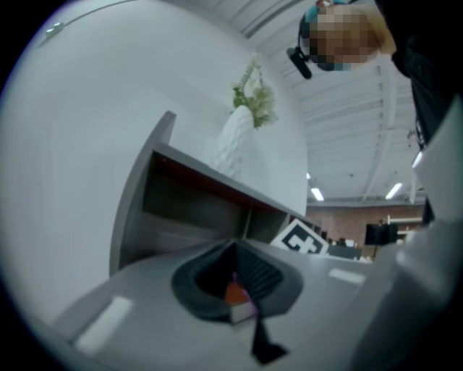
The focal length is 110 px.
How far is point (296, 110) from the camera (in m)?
0.912
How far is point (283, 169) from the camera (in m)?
0.540
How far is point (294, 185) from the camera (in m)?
0.624
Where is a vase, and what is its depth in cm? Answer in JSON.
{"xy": [234, 140], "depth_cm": 18.4}
